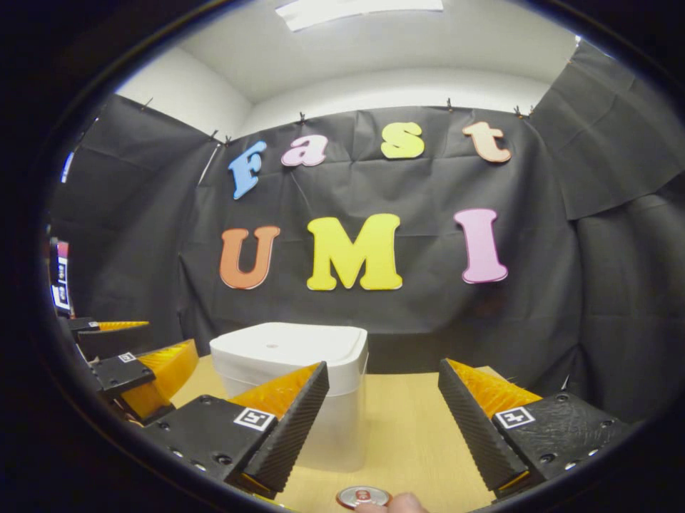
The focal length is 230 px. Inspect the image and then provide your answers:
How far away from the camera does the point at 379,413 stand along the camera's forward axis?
43.6cm

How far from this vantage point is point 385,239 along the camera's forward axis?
789mm

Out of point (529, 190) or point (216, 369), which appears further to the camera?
point (529, 190)

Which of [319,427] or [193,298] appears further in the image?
[193,298]

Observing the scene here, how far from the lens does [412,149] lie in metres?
0.826

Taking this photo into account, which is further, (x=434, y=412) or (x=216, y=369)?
(x=434, y=412)

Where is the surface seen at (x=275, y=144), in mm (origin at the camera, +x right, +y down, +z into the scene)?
(-404, -699, 1087)

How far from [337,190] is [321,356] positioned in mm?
783

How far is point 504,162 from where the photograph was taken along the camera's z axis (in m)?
0.654

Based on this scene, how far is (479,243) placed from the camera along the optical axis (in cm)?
65.7

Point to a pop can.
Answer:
(362, 496)

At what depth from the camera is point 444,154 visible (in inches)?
30.71

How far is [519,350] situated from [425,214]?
67.0 cm

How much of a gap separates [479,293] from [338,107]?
1378 millimetres

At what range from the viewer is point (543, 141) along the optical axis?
0.539 m

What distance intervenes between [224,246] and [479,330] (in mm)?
1129

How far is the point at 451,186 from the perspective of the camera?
0.749 meters

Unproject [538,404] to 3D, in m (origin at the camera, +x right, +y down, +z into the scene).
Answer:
(0.077, 0.072, 0.047)
